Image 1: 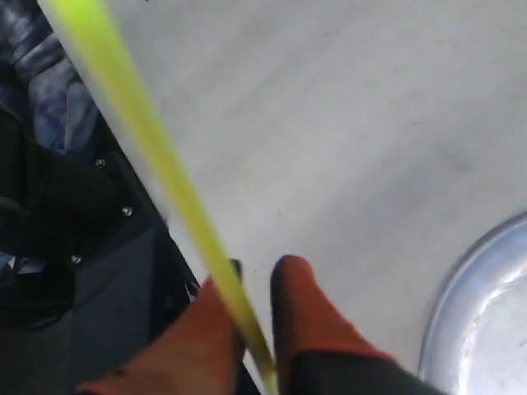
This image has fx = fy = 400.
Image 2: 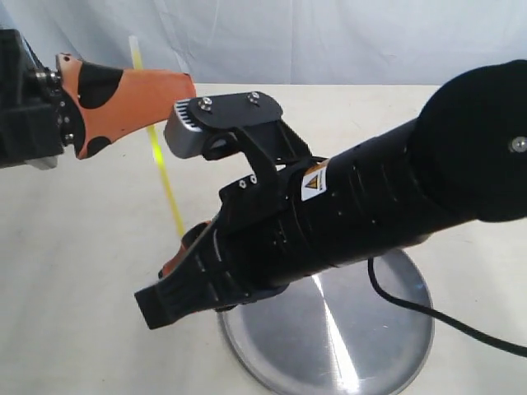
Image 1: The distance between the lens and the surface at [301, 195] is 34 cm.
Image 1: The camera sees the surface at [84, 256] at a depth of 40 cm.
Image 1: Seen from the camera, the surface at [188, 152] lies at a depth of 42 cm.
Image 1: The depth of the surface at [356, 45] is 37 cm.
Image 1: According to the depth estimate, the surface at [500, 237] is 27 cm from the camera.
